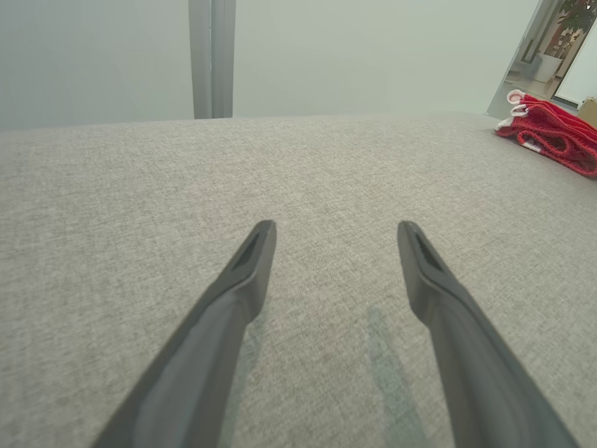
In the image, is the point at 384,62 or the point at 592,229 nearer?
the point at 592,229

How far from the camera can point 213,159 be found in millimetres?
204

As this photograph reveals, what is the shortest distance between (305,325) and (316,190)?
9.4cm

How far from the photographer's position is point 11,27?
0.374 m

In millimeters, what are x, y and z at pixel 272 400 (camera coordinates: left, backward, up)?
(8, -93, -53)

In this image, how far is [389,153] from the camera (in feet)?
0.836

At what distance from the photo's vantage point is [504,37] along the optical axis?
839 millimetres

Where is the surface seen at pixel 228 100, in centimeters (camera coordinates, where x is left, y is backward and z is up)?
(13.0, -57.5, 23.4)

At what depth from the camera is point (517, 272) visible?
153 millimetres

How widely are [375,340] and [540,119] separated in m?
0.378

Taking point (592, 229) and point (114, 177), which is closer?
point (114, 177)

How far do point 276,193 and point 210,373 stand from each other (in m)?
0.125

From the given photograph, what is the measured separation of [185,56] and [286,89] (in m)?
0.203

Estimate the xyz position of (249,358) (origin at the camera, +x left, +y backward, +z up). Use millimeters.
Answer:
(16, -102, -44)

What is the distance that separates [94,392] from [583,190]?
15.42 inches

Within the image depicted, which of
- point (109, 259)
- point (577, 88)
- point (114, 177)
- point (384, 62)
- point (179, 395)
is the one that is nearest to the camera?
point (179, 395)

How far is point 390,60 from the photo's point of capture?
70.3 cm

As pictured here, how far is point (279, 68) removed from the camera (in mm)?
586

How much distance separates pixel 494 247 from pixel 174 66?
1.730ft

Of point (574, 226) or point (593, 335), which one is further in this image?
point (574, 226)

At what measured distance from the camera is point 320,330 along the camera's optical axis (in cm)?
11.3

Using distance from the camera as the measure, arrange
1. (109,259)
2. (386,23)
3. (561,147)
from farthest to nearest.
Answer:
(386,23)
(561,147)
(109,259)

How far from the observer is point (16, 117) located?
0.433m
